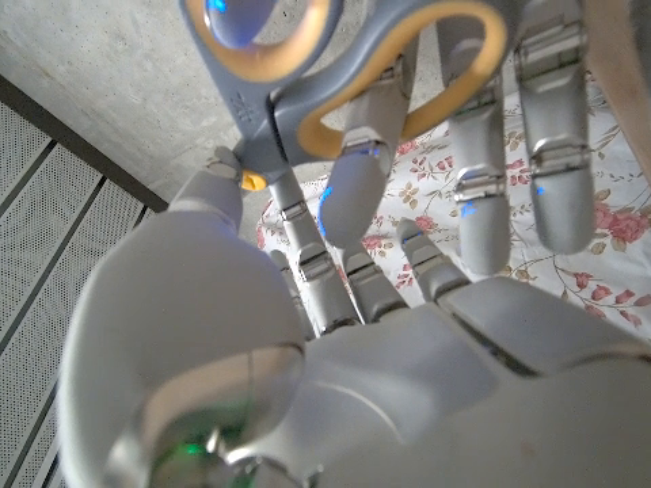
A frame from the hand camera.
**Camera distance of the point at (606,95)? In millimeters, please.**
590 mm.

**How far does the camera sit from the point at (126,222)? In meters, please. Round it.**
1.28 m.

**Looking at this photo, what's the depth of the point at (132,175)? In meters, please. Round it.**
1.34 m.

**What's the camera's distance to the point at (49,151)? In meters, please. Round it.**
1.08 m.

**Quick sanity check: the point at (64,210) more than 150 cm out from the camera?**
No.

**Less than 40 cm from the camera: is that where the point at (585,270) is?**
No.

